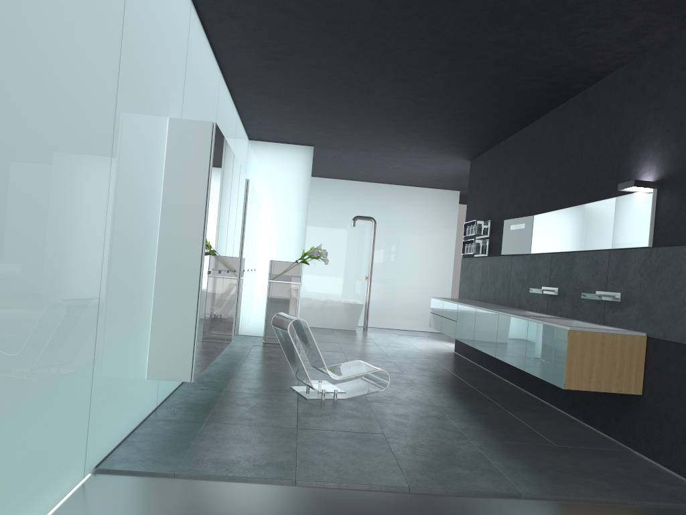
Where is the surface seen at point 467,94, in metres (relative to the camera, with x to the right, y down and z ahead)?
(1.59, -2.24, 7.60)

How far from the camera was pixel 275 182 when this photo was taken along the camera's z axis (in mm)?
11510

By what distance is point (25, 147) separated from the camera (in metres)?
2.55

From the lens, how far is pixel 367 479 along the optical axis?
408cm

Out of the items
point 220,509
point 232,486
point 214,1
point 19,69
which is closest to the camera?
point 19,69

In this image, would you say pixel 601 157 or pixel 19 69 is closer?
pixel 19 69

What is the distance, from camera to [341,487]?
12.9 ft

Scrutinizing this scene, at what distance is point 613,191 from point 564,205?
1.16m

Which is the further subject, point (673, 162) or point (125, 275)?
point (673, 162)

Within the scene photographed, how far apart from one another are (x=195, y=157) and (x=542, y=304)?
4.85 meters

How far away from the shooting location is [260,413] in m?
5.62

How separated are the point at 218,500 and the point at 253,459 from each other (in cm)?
76

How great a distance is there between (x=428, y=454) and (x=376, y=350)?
20.4 ft

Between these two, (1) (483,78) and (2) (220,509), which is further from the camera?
(1) (483,78)

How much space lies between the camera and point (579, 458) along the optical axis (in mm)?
5039

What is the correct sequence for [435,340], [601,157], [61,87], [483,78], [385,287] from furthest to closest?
[385,287] → [435,340] → [483,78] → [601,157] → [61,87]

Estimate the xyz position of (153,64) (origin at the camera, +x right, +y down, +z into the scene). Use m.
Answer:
(-1.41, -1.53, 4.43)

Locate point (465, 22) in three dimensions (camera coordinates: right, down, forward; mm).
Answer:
(1134, -2285, 5478)

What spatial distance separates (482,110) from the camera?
8.22 m

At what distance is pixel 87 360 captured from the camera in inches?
140

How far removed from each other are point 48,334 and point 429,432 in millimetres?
3571

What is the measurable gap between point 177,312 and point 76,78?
7.89ft

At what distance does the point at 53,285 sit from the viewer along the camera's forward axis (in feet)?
9.72
